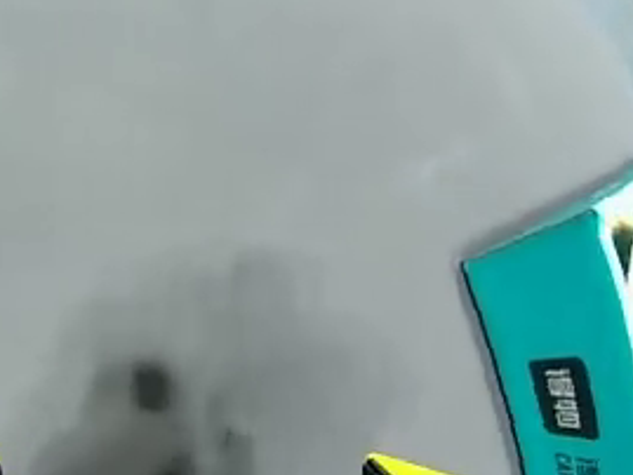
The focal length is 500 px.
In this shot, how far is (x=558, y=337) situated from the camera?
10.93 inches

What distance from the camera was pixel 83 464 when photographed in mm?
263

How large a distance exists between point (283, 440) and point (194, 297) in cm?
11.0

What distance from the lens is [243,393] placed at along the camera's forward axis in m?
0.30

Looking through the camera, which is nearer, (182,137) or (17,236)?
(17,236)

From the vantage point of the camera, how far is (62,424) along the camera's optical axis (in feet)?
0.87

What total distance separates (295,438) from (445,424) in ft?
0.37

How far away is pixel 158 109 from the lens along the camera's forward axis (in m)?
0.33

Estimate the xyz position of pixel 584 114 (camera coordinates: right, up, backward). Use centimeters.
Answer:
(28.3, 12.8, -45.0)

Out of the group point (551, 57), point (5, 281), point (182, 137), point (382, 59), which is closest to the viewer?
point (5, 281)

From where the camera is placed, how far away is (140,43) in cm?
34.4

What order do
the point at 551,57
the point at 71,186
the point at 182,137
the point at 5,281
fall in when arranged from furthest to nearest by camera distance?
the point at 551,57, the point at 182,137, the point at 71,186, the point at 5,281

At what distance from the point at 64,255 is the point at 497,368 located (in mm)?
318

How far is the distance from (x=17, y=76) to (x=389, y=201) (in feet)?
0.96

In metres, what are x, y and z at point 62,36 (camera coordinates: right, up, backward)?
(-0.186, 0.164, -0.330)

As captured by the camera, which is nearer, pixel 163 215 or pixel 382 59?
pixel 163 215

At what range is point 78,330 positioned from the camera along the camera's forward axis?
0.28m

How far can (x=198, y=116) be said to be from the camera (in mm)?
340

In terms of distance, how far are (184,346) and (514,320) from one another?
8.64 inches

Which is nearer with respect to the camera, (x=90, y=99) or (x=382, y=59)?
(x=90, y=99)

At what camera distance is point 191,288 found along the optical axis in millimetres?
309

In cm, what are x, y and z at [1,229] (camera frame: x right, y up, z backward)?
(-20.7, 0.9, -28.4)

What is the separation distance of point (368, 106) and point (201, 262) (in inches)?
6.94
